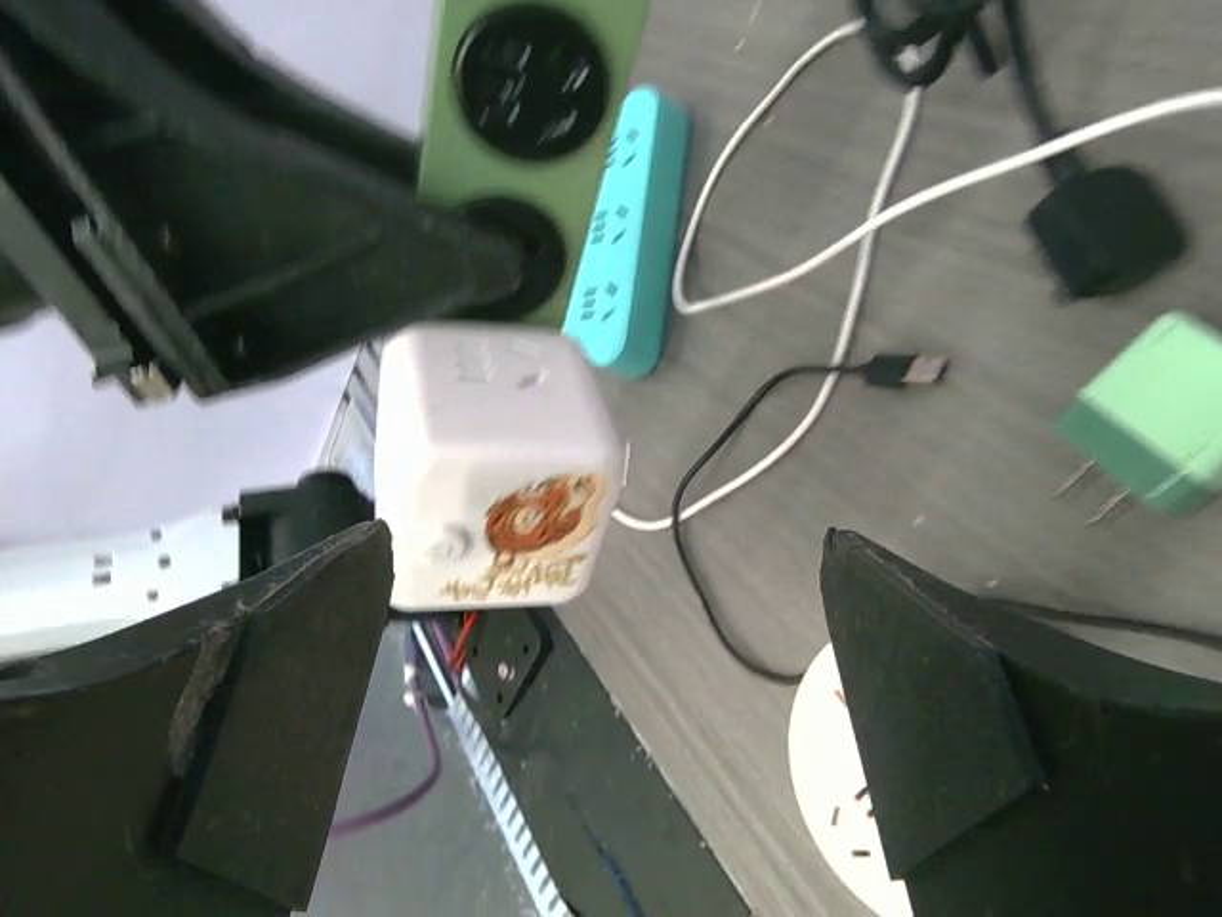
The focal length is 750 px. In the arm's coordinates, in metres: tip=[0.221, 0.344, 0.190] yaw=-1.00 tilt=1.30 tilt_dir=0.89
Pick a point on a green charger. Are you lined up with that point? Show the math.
Green charger: at (1142, 425)
Where the gripper would land if lowered straight down: (981, 602)
Error right in the picture: about 0.063 m
Error up in the picture: about 0.043 m
Picture right, in the arm's axes = (cos(yaw), sin(yaw)) = (cos(-1.00), sin(-1.00)) = (0.540, -0.841)
Picture up, in the arm's axes = (-sin(yaw), cos(yaw)) = (0.841, 0.540)
Move = error right * picture right + error up * picture up = 0.063 * (0.540, -0.841) + 0.043 * (0.841, 0.540) = (0.070, -0.030) m
Target = tip + move = (0.221, 0.344) + (0.070, -0.030) = (0.291, 0.314) m
Distance to move = sqrt(0.070^2 + (-0.030)^2) = 0.076 m
Lined up (within 0.02 m)? 0.076 >= 0.02, so no
